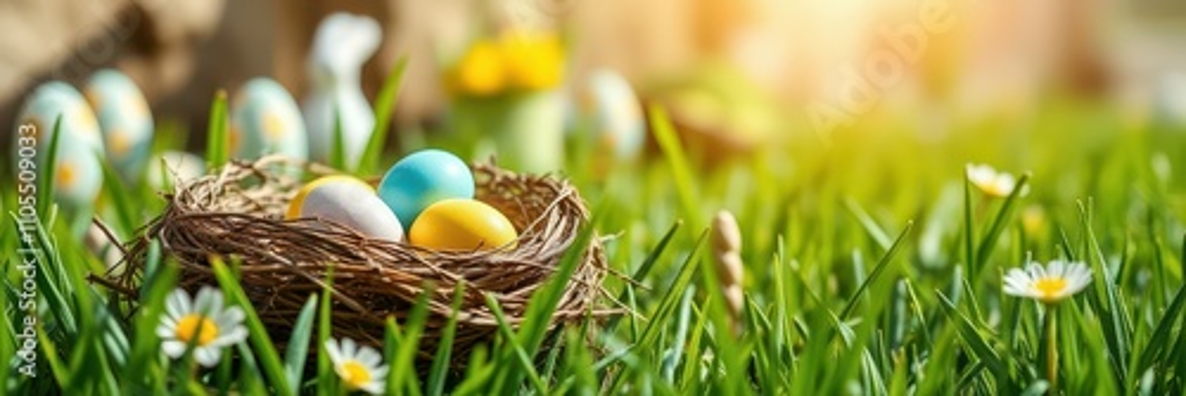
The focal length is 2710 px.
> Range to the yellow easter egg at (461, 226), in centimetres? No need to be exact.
about 126 centimetres
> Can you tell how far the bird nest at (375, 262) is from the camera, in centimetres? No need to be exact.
about 121 centimetres
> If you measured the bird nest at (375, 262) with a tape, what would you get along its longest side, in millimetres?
about 212 millimetres
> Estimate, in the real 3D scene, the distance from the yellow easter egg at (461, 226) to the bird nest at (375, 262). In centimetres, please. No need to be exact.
about 7 centimetres
